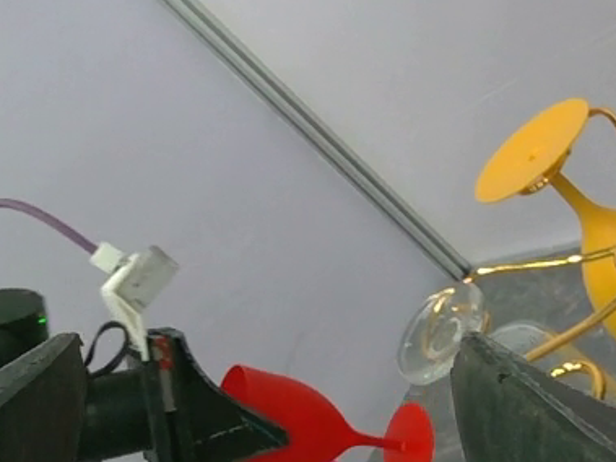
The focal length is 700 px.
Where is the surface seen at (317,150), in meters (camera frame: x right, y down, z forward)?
(0.014, -0.124, 1.107)

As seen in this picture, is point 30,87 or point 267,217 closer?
point 30,87

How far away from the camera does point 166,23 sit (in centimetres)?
102.8

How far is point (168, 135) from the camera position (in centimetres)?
99.9

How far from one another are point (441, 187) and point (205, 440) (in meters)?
0.679

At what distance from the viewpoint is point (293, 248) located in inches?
41.70

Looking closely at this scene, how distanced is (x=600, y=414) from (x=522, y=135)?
333mm

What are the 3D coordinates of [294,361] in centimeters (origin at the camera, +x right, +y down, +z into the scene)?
(-2.0, 19.3, 102.6)

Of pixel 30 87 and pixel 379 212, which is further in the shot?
pixel 379 212

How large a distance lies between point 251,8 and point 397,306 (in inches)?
19.77

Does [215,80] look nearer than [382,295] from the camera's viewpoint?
Yes

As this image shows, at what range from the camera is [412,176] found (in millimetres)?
1081

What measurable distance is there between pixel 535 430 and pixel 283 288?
3.094 feet

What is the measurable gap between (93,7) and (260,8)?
0.768ft

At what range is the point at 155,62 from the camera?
100.9 cm

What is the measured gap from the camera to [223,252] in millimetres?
1005

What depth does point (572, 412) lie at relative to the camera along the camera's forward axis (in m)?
0.098

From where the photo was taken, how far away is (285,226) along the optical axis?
3.476 feet

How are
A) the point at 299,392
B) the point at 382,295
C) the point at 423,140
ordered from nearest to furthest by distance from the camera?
the point at 299,392, the point at 423,140, the point at 382,295

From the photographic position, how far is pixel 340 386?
1.053 meters

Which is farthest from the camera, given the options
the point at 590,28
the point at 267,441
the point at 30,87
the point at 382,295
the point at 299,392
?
the point at 382,295

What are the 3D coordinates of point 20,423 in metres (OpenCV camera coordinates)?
(-0.044, 0.030, 0.105)

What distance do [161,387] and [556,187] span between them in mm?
266
